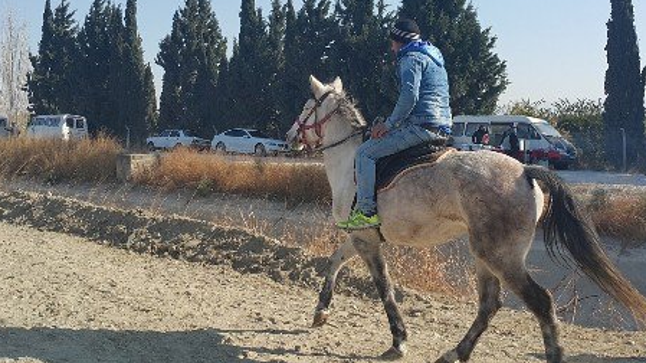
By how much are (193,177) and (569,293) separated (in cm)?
1131

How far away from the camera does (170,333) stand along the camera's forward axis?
7.04 metres

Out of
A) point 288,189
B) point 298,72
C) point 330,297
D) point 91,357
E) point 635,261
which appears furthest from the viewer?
point 298,72

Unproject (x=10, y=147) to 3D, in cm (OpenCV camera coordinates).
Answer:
(-1043, -114, 2701)

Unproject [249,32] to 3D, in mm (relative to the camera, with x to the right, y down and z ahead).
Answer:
(-4766, -9688, 51631)

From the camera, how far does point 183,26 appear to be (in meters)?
56.1

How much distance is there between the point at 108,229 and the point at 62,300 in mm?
4982

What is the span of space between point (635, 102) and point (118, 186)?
26.4m

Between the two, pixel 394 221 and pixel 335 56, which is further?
pixel 335 56

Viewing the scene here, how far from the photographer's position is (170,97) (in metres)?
56.1

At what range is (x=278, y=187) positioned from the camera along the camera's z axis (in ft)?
69.7

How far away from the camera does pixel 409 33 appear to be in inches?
281

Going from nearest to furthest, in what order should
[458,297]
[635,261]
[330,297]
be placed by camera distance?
[330,297]
[458,297]
[635,261]

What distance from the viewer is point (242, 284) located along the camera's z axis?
9.48m

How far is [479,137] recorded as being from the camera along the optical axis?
1159 inches

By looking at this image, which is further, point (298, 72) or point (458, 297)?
point (298, 72)

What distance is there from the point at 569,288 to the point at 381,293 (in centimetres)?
845

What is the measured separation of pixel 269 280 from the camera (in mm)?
9873

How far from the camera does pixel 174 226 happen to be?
490 inches

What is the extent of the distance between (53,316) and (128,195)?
1514cm

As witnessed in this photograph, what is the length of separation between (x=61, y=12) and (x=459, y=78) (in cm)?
3823

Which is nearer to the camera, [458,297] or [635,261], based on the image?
[458,297]

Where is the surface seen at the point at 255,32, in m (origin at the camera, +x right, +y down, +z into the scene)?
(-4.32, -9.53, 50.78)
